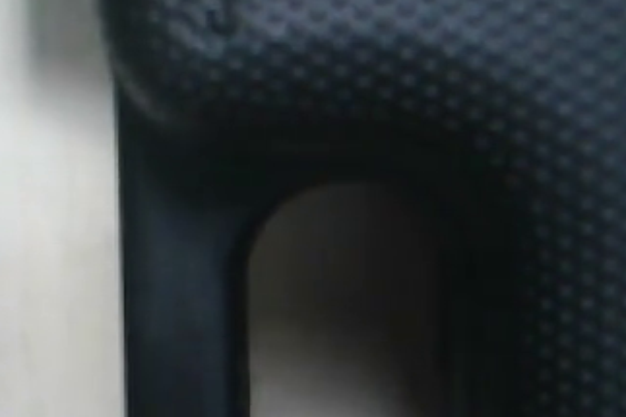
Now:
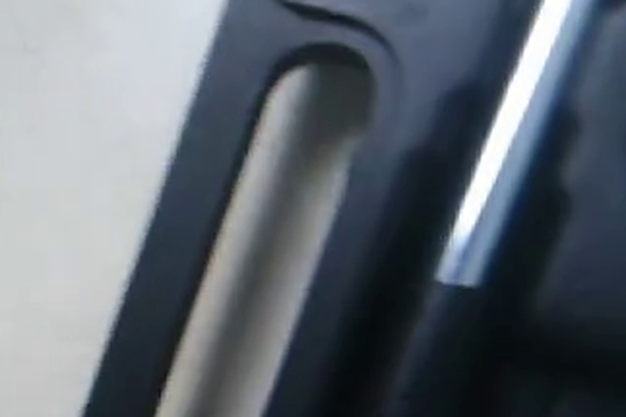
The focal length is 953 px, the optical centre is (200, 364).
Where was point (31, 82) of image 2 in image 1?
out of view
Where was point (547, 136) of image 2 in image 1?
out of view
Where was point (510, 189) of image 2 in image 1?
out of view
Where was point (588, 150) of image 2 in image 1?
out of view
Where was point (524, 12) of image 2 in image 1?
out of view
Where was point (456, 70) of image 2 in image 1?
out of view
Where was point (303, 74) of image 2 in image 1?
out of view
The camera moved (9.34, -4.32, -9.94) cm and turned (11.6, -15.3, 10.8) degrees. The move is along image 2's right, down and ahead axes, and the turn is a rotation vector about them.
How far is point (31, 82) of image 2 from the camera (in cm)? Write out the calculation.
Same point in image 1: out of view, so can't triangulate
Depth ≈ 23.1 cm
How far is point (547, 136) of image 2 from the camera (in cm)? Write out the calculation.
Same point in image 1: out of view, so can't triangulate
Depth ≈ 16.1 cm
